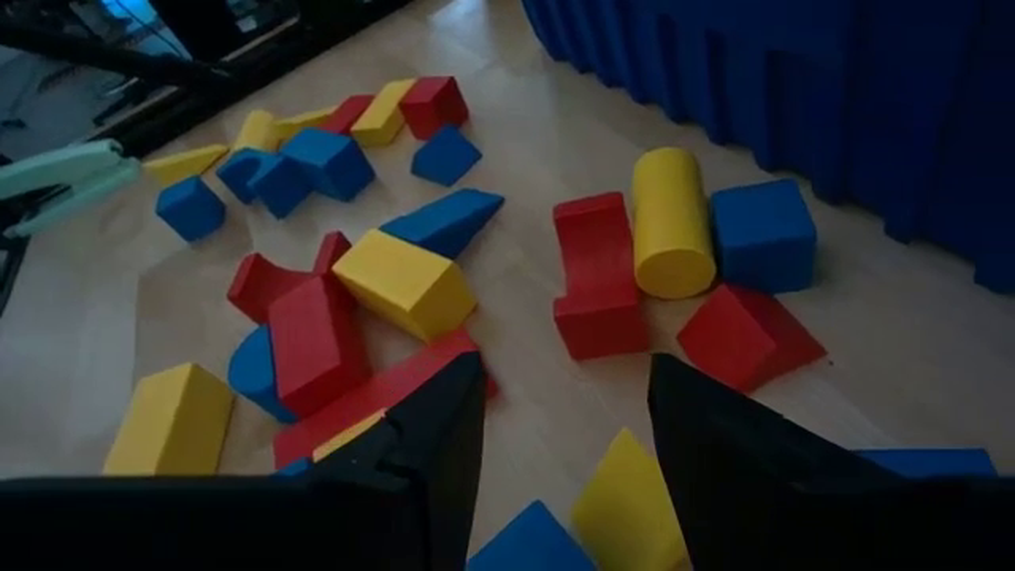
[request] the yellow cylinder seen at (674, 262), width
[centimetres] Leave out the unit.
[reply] 2.7
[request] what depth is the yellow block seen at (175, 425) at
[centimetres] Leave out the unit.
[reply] 21.1
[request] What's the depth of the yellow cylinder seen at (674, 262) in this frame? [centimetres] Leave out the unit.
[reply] 18.9
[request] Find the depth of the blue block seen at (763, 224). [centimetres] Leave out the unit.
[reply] 17.8
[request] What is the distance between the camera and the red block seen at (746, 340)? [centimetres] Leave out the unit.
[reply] 16.7
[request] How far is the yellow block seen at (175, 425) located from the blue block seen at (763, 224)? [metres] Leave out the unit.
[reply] 0.243
